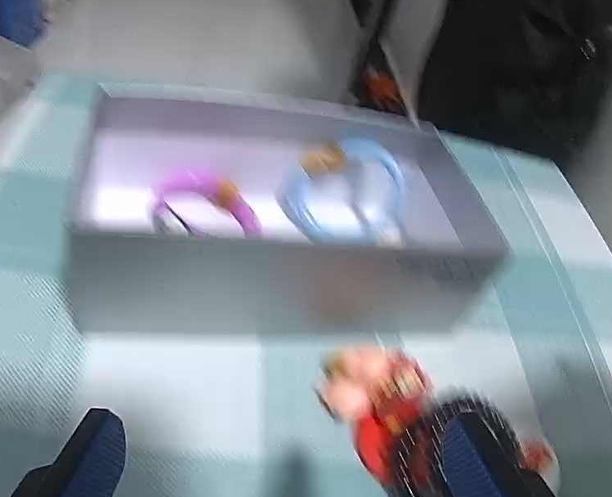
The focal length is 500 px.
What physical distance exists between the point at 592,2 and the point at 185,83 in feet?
3.20

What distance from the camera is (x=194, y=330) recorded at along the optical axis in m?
0.20

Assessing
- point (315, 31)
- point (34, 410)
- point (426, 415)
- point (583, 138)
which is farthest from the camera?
point (315, 31)

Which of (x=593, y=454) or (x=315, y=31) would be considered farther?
(x=315, y=31)

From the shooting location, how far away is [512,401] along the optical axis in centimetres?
22.9

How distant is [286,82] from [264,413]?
122.2cm

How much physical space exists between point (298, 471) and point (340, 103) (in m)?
1.21

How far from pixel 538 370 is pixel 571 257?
0.13 m

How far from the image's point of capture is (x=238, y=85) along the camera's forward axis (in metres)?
1.23

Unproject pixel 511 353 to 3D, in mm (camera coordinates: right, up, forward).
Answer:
(112, -55, 253)

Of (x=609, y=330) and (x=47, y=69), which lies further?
(x=47, y=69)

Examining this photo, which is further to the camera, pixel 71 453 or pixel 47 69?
pixel 47 69

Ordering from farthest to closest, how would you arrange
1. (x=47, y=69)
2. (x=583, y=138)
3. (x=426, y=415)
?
1. (x=47, y=69)
2. (x=583, y=138)
3. (x=426, y=415)

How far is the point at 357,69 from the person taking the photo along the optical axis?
112.1 cm

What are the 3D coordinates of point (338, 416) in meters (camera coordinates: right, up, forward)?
(0.014, -0.068, 0.197)

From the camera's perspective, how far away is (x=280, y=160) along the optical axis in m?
0.27

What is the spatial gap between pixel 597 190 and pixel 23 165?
23.41 inches

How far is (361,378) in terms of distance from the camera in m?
0.20

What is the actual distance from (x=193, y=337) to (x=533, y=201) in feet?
0.96

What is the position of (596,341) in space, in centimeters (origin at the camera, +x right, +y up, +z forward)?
(18.5, -5.5, 27.8)

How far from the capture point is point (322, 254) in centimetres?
18.4

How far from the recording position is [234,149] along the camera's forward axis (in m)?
0.26

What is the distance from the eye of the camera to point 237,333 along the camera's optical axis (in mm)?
210
